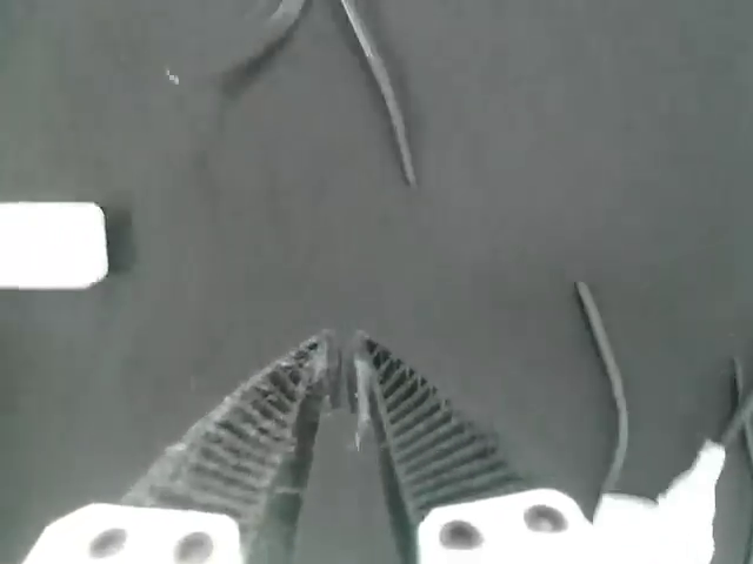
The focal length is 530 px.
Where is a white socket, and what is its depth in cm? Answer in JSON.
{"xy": [50, 244], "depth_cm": 23.7}
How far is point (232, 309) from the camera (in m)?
0.26
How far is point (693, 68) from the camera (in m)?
0.26
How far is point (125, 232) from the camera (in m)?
0.24
